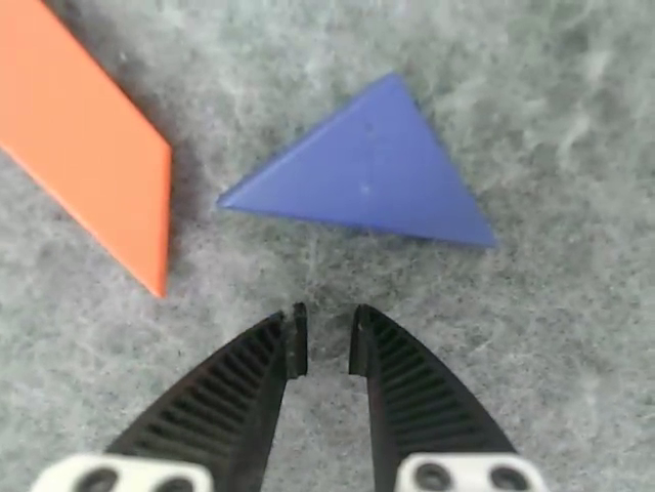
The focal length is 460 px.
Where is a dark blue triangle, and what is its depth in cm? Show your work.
Location: (372, 168)
Edge pixels: (356, 227), (377, 81)
Apparent span = √((377 − 356)² + (227 − 81)²) = 148 px
Real span ≈ 3.1 cm
Depth = focal length × real span / apparent span = 460 × 3.1 / 148 = 9.6 cm
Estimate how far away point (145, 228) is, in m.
0.103
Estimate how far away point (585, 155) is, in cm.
11.5
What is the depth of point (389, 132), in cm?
9.9
